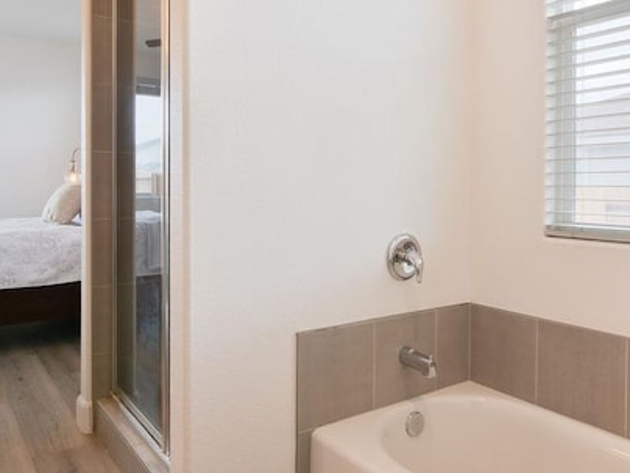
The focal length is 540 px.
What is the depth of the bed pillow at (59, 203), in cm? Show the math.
Opposite edges: (65, 182), (65, 224)
Physical size ≈ 31.9 cm
Size in the image = 224 − 182 = 42 px
Distance from the camera = focal length × physical size ÷ size in the image = 540 × 31.9 ÷ 42 = 410.1 cm
